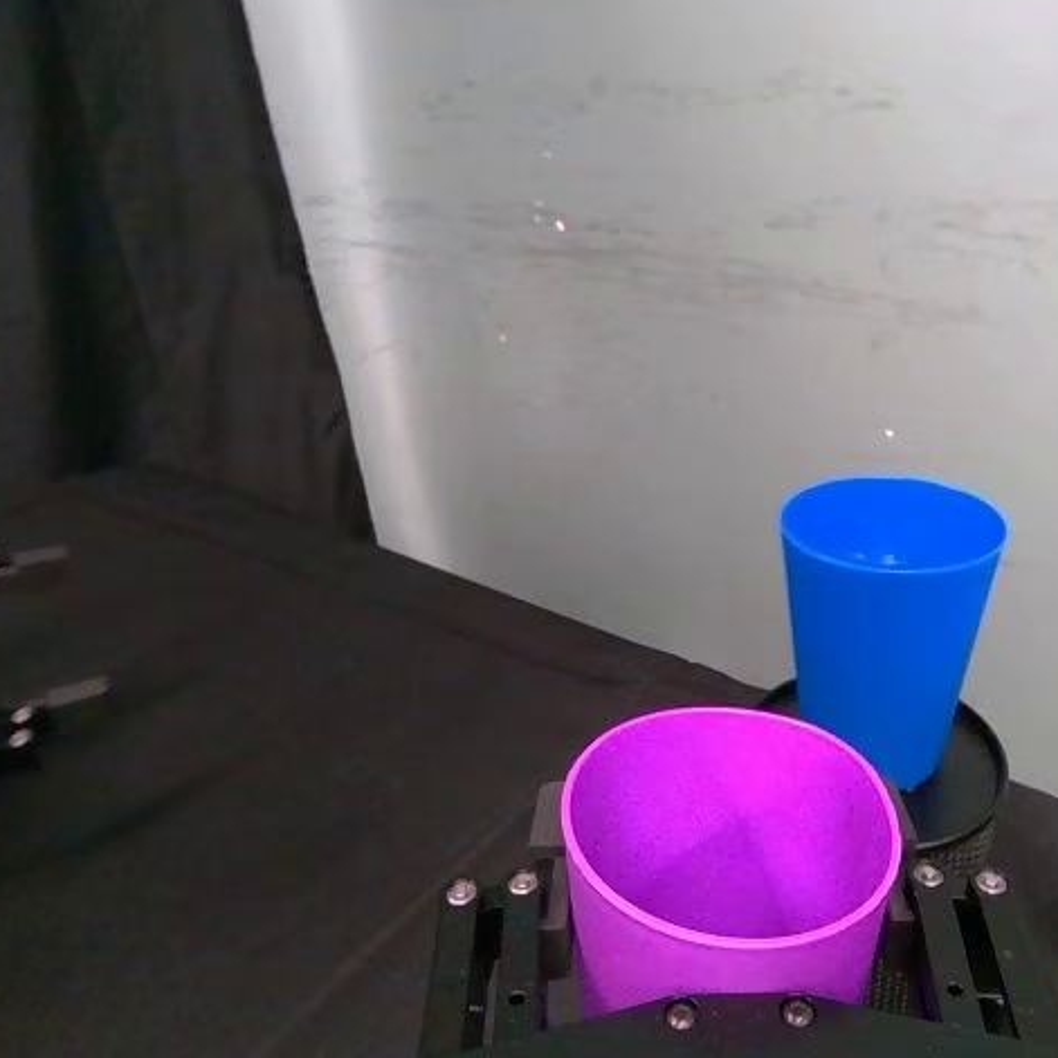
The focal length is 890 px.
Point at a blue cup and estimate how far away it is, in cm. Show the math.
Position in the image: (888, 605)
Opposite edges: (787, 596), (972, 651)
Apparent span = √((972 − 787)² + (651 − 596)²) = 193 px
Real span ≈ 5.3 cm
Depth = focal length × real span / apparent span = 890 × 5.3 / 193 = 24.4 cm
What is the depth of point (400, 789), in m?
0.411
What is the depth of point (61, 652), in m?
0.521
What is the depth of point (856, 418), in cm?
70.6
